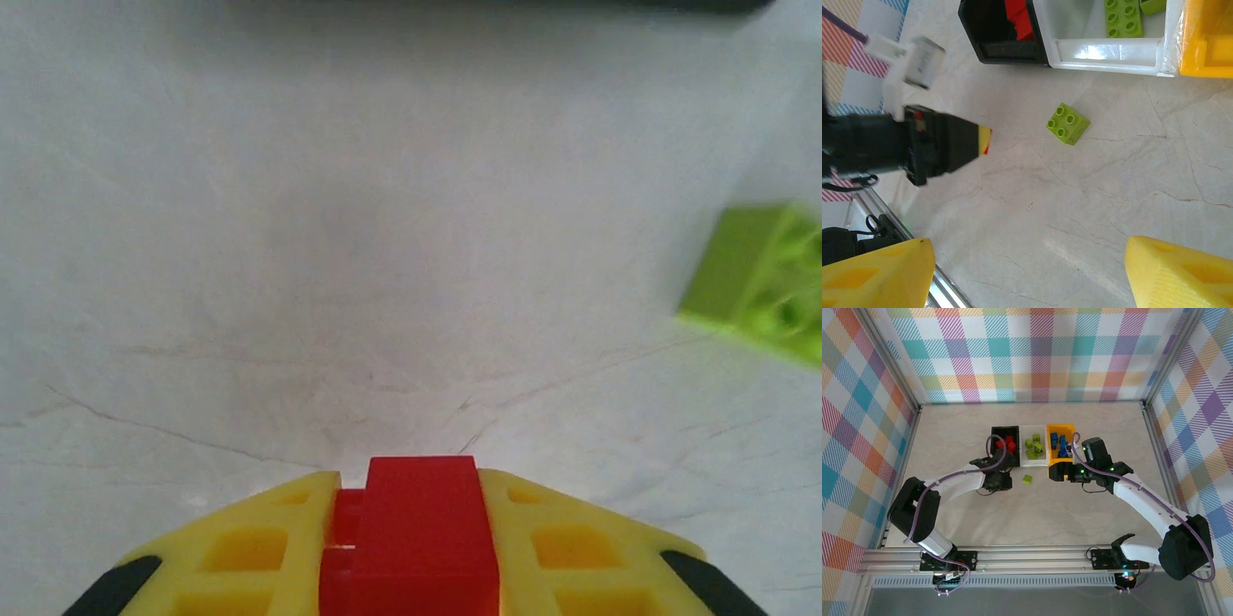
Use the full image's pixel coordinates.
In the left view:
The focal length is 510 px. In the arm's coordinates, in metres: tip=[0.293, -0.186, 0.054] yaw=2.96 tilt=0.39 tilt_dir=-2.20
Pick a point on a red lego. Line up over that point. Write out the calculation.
Red lego: pixel (423, 545)
Going straight down, the gripper lands at: (408, 499)
Gap right in the image ≈ -0.002 m
Gap up in the image ≈ 0.006 m (as if seen from straight overhead; perspective puts the point's pixel below the landing spot)
Image right, in the arm's axes = (cos(yaw), sin(yaw)) = (cos(2.96), sin(2.96)) = (-0.984, 0.181)
Image up, in the arm's axes = (-sin(yaw), cos(yaw)) = (-0.181, -0.984)
Move = gap right × image right + gap up × image up = -0.002 × (-0.984, 0.181) + 0.006 × (-0.181, -0.984) = (0.001, -0.006) m
Goal = tip + move = (0.293, -0.186) + (0.001, -0.006) = (0.294, -0.192) m
Length of the move = √(0.001² + (-0.006)²) = 0.006 m
Lined up already (within 0.02 m)? 0.006 < 0.02, so yes
